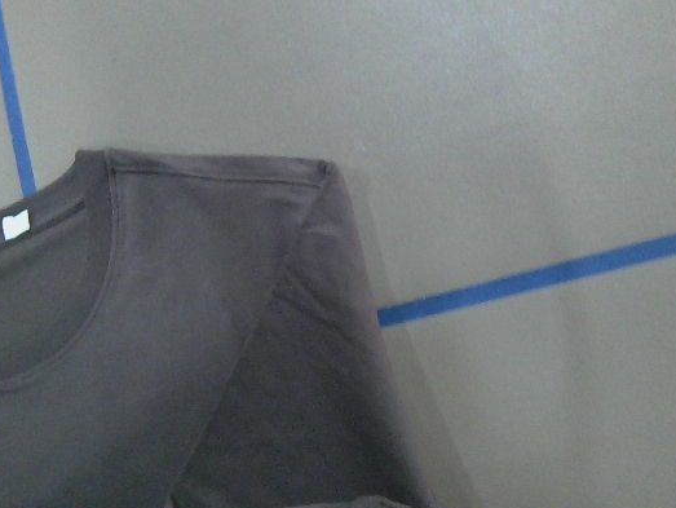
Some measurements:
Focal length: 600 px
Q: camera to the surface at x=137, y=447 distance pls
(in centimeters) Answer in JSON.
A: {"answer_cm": 33.4}
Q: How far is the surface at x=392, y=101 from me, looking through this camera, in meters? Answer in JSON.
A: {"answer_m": 0.321}
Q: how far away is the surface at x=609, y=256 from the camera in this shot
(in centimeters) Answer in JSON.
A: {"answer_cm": 29.5}
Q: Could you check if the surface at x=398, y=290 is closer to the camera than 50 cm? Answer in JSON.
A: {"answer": true}
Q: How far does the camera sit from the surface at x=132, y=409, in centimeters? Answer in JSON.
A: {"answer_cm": 33.7}
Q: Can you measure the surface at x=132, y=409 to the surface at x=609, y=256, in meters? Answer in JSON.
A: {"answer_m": 0.267}
